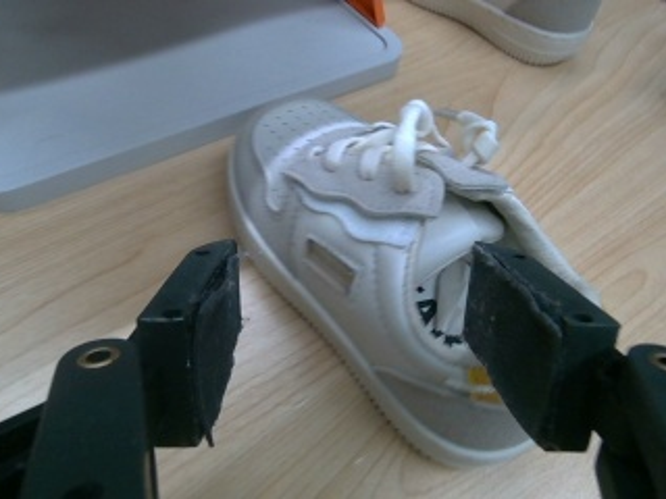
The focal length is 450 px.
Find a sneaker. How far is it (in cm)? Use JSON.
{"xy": [367, 211], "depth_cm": 13.2}
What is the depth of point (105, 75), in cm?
23.0
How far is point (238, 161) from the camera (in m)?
0.181
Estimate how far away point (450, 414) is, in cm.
12.5
